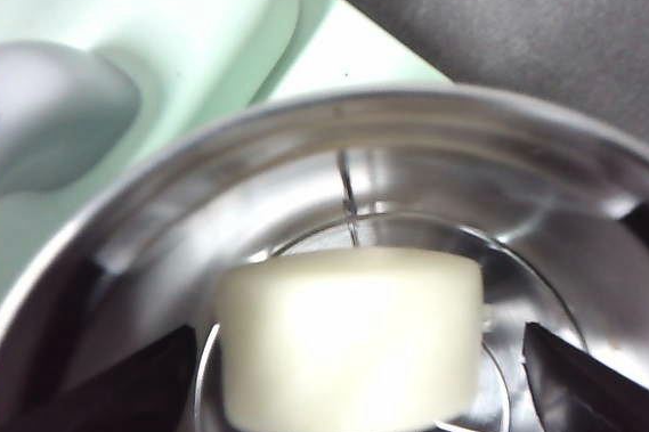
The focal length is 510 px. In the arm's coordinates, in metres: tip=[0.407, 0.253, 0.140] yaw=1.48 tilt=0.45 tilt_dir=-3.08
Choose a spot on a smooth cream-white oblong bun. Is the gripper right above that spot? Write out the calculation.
Smooth cream-white oblong bun: at (351, 340)
Going straight down, the gripper lands at: (363, 341)
Offset right in the picture ≈ 0.000 m
Offset up in the picture ≈ 0.004 m
Picture right, in the arm's axes = (cos(yaw), sin(yaw)) = (cos(1.48), sin(1.48)) = (0.091, 0.996)
Picture up, in the arm's axes = (-sin(yaw), cos(yaw)) = (-0.996, 0.091)
Move = offset right × picture right + offset up × picture up = 0.000 × (0.091, 0.996) + 0.004 × (-0.996, 0.091) = (-0.004, 0.000) m
New position = tip + move = (0.407, 0.253) + (-0.004, 0.000) = (0.403, 0.253) m
Length of the move = √((-0.004)² + 0.000²) = 0.004 m
Lined up (within 0.02 m)? 0.004 < 0.02, so yes
